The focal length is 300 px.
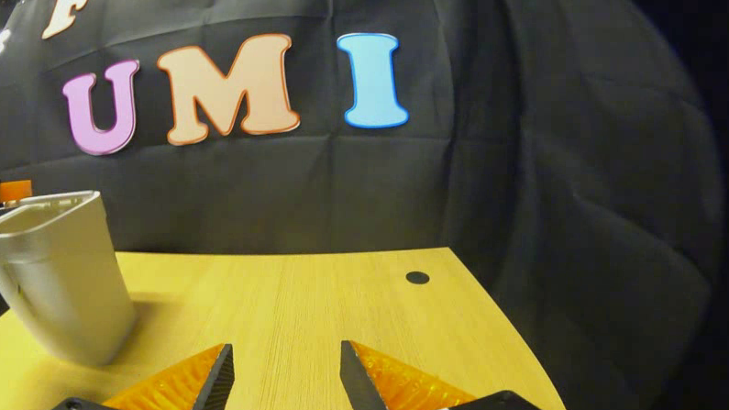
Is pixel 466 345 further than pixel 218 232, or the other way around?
pixel 218 232

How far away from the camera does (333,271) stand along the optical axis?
0.64m

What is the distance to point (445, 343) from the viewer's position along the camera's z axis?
0.43 metres

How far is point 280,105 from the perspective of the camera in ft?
2.22

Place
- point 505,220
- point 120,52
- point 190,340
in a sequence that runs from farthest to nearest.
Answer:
point 505,220 > point 120,52 > point 190,340

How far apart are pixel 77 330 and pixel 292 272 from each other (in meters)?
0.45

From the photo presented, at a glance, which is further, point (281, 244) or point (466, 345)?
point (281, 244)

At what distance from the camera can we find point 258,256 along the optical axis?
0.69 m

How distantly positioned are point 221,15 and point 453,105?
26.26 inches

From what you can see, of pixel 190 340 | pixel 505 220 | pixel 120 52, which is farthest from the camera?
pixel 505 220

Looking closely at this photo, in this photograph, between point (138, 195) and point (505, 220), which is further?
point (505, 220)

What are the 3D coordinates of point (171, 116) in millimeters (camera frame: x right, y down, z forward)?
(-465, -278, 623)

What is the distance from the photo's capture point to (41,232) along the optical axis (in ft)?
0.63

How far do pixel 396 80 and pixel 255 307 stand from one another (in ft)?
2.23

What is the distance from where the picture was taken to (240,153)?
0.68m

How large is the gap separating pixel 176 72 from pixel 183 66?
2.7cm

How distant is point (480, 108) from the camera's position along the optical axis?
791 mm

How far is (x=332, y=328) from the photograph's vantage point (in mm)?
450

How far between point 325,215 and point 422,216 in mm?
261

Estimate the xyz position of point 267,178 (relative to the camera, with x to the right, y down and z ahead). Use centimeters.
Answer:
(-23.3, -7.8, 71.0)

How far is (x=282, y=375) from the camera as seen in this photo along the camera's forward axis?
33.6 cm

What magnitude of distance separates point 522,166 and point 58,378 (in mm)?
1239

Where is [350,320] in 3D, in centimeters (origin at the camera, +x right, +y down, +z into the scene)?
(-1.5, 21.7, 47.5)
